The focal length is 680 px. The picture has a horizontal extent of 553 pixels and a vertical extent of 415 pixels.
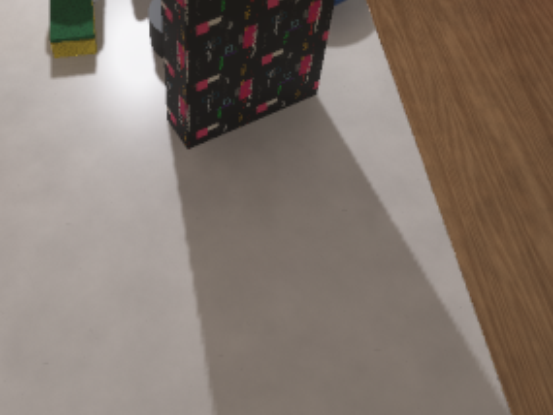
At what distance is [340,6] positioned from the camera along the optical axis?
3.171 ft

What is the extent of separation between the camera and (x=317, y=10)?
0.737 meters

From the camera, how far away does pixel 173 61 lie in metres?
0.712

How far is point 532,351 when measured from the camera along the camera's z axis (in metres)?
1.660

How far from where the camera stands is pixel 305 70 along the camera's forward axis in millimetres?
814

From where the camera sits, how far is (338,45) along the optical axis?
3.025 ft

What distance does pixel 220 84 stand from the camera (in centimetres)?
74.1

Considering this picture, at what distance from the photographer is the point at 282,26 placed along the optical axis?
2.375 ft
